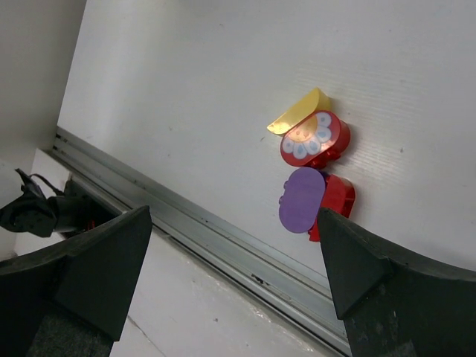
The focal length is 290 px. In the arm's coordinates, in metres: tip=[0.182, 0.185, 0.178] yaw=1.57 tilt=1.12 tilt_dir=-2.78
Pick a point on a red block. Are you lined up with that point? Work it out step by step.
Red block: pixel (338, 196)
Where the gripper would land, going straight down: (341, 214)
Offset right in the image ≈ 0.009 m
Offset up in the image ≈ 0.015 m
Image right, in the arm's axes = (cos(yaw), sin(yaw)) = (cos(1.57), sin(1.57)) = (0.001, 1.000)
Image up, in the arm's axes = (-sin(yaw), cos(yaw)) = (-1.000, 0.001)
Move = offset right × image right + offset up × image up = 0.009 × (0.001, 1.000) + 0.015 × (-1.000, 0.001) = (-0.015, 0.009) m
Goal = tip + move = (0.182, 0.185) + (-0.015, 0.009) = (0.167, 0.194) m
Distance to move = √((-0.015)² + 0.009²) = 0.017 m
Lined up (within 0.02 m)? 0.017 < 0.02, so yes
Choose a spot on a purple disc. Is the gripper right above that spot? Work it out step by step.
Purple disc: pixel (301, 199)
Where the gripper would land, going straight down: (341, 214)
Offset right in the image ≈ -0.026 m
Offset up in the image ≈ 0.014 m
Image right, in the arm's axes = (cos(yaw), sin(yaw)) = (cos(1.57), sin(1.57)) = (0.001, 1.000)
Image up, in the arm's axes = (-sin(yaw), cos(yaw)) = (-1.000, 0.001)
Move = offset right × image right + offset up × image up = -0.026 × (0.001, 1.000) + 0.014 × (-1.000, 0.001) = (-0.014, -0.026) m
Goal = tip + move = (0.182, 0.185) + (-0.014, -0.026) = (0.168, 0.159) m
Distance to move = √((-0.014)² + (-0.026)²) = 0.030 m
Lined up (within 0.02 m)? 0.030 ≥ 0.02, so no
